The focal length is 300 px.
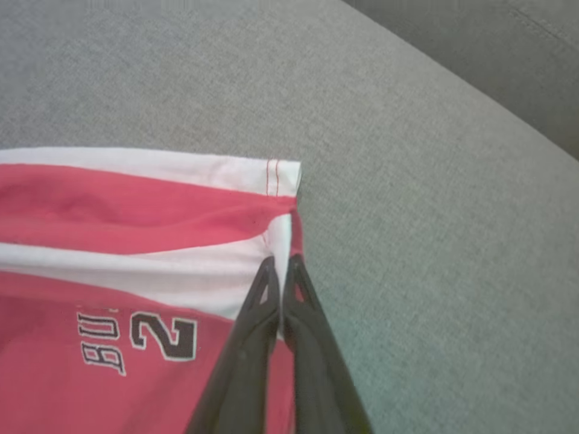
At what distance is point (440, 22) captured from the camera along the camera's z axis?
0.299 metres

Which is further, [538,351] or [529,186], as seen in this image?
[529,186]

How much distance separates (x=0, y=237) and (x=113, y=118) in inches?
3.54

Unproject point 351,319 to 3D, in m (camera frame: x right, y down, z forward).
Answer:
(0.033, 0.055, 0.157)

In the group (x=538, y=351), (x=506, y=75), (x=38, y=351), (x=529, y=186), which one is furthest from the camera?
(x=506, y=75)

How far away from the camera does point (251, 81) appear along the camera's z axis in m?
0.196

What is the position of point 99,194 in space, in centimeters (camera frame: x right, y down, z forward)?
(-10.3, -1.2, 15.8)

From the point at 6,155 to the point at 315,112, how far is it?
0.184 meters

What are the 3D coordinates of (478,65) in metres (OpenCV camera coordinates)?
(0.185, -0.149, 0.305)

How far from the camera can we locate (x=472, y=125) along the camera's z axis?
20.5 centimetres

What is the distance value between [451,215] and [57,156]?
0.231 meters

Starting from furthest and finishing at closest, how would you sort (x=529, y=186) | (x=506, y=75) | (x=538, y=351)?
(x=506, y=75)
(x=529, y=186)
(x=538, y=351)

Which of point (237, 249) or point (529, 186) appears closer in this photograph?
point (237, 249)

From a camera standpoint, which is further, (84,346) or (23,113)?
(23,113)

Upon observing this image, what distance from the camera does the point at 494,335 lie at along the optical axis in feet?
0.530

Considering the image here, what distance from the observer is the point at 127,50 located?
0.195 meters

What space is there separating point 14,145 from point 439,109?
270mm

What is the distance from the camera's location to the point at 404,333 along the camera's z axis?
15.7cm

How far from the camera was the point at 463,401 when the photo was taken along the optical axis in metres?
0.150

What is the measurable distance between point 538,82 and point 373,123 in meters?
0.217

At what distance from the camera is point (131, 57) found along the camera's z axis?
19.4 cm

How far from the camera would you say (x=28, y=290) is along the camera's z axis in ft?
0.461

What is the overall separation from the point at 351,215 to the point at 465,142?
0.313 ft
